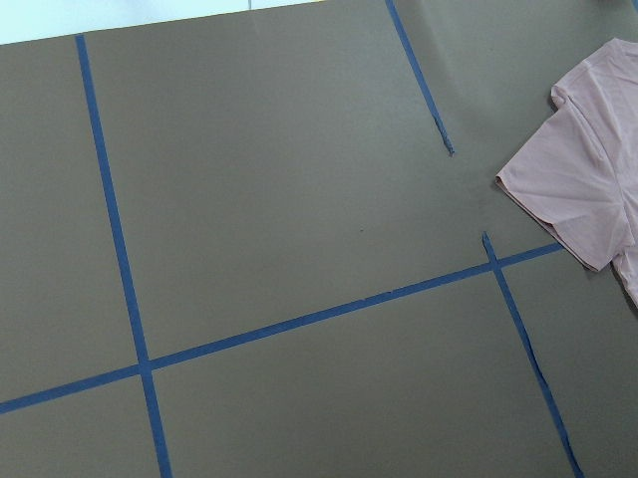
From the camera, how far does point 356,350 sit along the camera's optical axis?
494mm

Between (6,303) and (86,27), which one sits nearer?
(6,303)

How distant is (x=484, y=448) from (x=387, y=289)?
7.59 inches

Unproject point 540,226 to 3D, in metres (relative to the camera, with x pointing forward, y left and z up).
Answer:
(0.570, -0.272, 0.019)

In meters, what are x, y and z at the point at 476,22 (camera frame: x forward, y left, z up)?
(0.650, -0.220, 0.308)

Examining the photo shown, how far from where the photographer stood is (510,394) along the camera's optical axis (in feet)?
1.653

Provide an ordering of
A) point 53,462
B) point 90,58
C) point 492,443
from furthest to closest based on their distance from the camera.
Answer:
point 90,58 > point 492,443 > point 53,462

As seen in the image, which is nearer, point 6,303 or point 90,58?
point 6,303

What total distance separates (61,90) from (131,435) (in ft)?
1.272

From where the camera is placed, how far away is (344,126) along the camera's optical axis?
1.871ft

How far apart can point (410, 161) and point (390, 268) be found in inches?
5.49

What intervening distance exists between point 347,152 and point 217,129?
0.156 m

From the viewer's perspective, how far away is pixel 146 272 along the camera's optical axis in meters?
0.485

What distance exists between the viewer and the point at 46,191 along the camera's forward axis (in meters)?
0.494

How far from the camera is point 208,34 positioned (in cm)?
58.0

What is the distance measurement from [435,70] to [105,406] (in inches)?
21.83

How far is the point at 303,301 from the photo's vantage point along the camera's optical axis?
500mm

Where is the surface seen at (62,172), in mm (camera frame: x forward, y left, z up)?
(502, 279, 75)

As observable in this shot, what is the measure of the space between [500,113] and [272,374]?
0.441 metres

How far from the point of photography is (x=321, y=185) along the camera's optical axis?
0.543 metres

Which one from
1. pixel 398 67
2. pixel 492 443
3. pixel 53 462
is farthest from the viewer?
pixel 398 67

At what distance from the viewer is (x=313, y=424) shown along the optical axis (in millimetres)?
465
